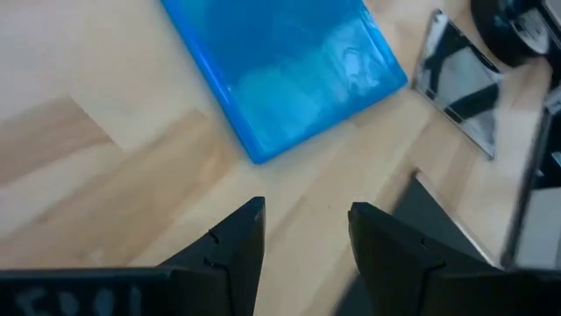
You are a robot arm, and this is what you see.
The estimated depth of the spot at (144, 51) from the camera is 194 millimetres.
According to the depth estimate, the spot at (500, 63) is 410 millimetres from the camera.
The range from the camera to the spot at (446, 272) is 56 millimetres.
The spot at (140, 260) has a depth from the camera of 162 millimetres.
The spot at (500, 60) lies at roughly 406 millimetres from the camera.
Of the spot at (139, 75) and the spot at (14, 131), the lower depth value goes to the spot at (14, 131).
